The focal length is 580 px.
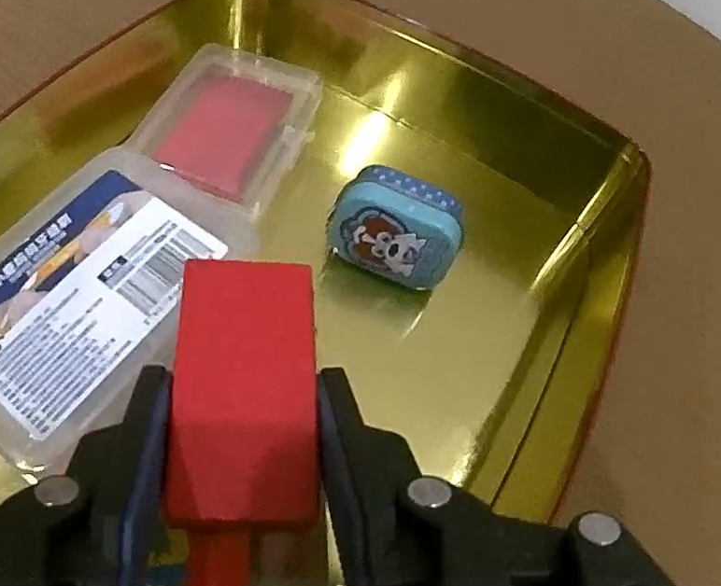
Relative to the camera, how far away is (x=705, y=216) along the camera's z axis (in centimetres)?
24.7

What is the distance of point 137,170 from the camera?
0.163 m

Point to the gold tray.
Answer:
[605,258]

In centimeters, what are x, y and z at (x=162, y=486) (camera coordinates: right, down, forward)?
(-3.5, 3.7, 9.9)

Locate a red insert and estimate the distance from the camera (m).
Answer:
(237, 130), 0.196 m

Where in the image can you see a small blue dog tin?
(394, 239)

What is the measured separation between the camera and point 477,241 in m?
0.214

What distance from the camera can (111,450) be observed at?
0.286ft

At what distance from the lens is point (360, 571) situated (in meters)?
0.077

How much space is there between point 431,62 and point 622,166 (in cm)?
8.5

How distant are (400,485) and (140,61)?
172mm

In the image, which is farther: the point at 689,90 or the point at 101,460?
the point at 689,90

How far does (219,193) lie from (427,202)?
0.223 feet

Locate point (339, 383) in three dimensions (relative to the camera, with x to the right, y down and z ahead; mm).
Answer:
(-4, 18, 116)

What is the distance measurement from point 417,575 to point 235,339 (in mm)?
64

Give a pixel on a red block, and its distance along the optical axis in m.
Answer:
[247,379], 0.114 m

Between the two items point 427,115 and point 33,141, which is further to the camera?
point 427,115

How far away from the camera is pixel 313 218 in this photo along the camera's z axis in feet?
0.676

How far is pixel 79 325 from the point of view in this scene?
0.432ft

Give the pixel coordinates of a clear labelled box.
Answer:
(63,313)

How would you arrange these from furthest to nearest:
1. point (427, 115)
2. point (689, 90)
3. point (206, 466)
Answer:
point (689, 90), point (427, 115), point (206, 466)

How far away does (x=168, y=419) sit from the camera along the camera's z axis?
10.7 centimetres
